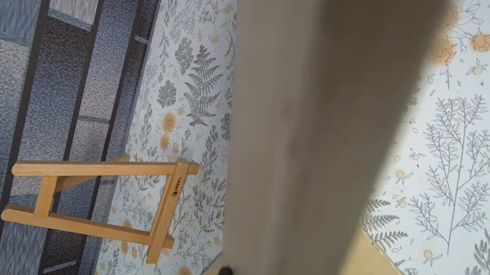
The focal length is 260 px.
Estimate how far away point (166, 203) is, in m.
0.464
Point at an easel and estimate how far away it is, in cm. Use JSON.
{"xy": [64, 174], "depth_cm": 39.2}
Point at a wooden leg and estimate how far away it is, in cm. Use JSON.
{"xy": [175, 182], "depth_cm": 45.9}
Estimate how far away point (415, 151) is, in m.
0.318
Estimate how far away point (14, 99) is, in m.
0.491
